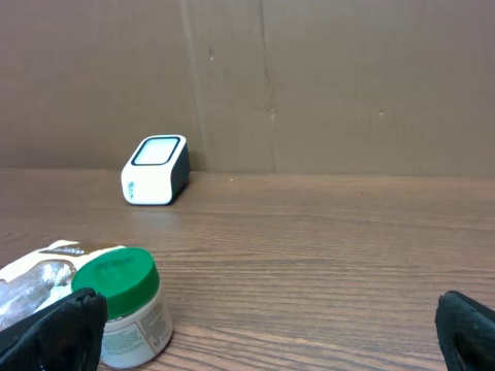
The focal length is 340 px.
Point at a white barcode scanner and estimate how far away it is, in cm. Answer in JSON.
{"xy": [155, 171], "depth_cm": 54.9}
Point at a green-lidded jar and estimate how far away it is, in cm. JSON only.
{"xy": [121, 274], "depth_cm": 27.5}
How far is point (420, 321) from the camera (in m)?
0.31
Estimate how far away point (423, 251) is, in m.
0.40
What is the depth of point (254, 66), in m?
0.58
